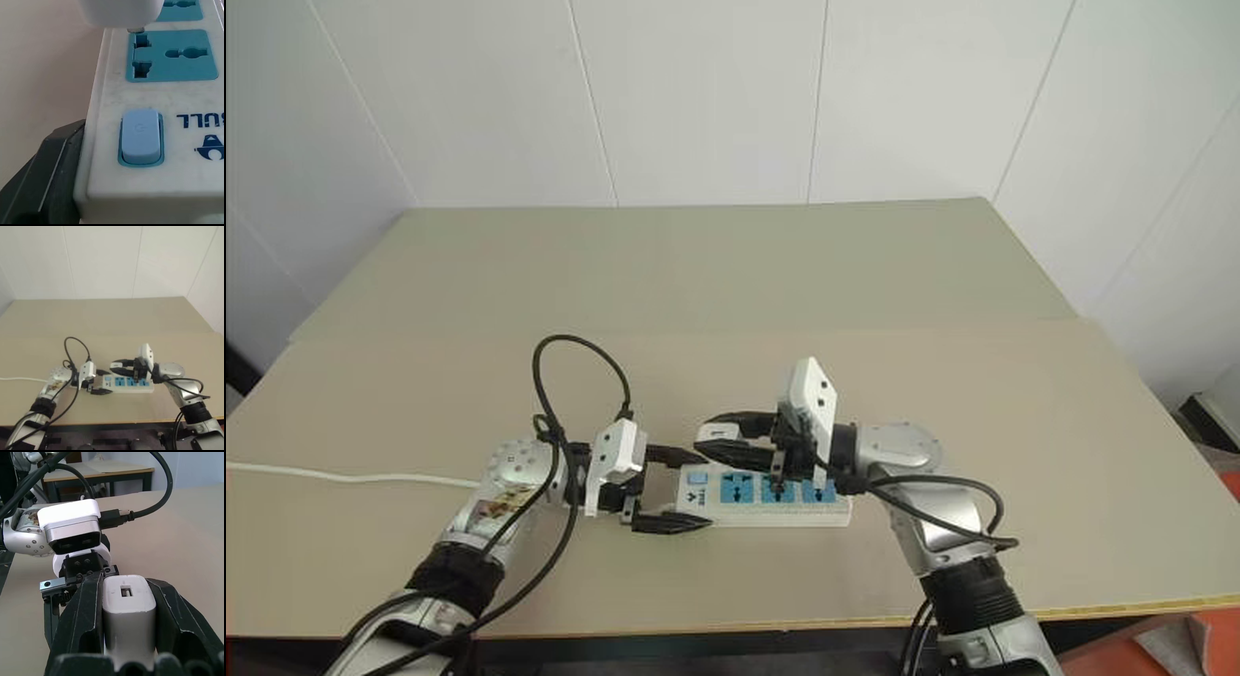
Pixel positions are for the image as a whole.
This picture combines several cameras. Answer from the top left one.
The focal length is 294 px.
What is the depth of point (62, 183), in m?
0.071
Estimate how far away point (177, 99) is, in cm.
9.6
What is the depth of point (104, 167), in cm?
8.1
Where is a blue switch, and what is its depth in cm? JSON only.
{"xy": [140, 136], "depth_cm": 8.4}
